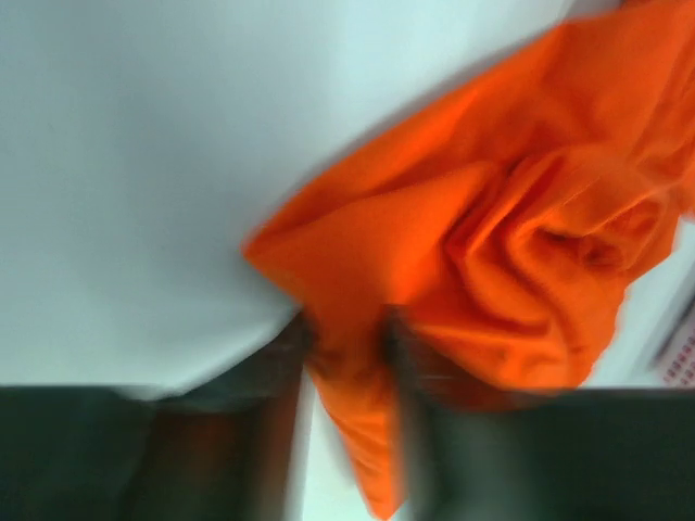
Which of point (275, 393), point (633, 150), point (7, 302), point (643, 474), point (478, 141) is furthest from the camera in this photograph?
point (633, 150)

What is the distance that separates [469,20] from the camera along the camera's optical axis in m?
0.141

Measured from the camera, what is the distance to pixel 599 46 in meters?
0.161

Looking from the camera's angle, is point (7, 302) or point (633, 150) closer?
point (7, 302)

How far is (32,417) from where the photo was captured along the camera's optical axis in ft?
0.110

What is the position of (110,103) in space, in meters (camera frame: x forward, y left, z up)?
(0.098, 0.056, 0.037)

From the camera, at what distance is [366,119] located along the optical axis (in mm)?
137

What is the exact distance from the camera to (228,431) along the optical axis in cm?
4.6

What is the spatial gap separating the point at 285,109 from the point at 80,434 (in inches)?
4.15

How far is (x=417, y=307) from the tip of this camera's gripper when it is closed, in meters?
0.028

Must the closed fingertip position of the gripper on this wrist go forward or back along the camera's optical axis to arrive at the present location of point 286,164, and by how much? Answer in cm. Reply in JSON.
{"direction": "back", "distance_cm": 2.1}

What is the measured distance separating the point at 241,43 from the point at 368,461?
0.152 m

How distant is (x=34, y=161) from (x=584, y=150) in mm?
178

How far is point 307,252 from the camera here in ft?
0.432

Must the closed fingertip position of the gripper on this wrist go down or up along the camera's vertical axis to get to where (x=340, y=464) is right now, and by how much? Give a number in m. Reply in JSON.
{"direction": "down", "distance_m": 0.086}

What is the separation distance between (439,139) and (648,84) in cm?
9.3

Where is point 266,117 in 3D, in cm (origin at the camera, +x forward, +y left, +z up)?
(11.9, 2.4, 4.1)

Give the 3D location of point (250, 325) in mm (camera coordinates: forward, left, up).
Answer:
(148, 35, -21)

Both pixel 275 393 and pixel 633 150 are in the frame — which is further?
pixel 633 150

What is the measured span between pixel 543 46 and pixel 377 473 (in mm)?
180

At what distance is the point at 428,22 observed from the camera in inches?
5.22

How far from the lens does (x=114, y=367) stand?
128 mm

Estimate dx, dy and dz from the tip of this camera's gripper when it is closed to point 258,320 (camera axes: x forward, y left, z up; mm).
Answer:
(0, 31, -2)

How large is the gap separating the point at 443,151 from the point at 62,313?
128mm

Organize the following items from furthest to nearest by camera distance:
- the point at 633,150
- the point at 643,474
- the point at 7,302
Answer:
the point at 633,150, the point at 7,302, the point at 643,474

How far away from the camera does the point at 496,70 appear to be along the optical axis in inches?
5.96
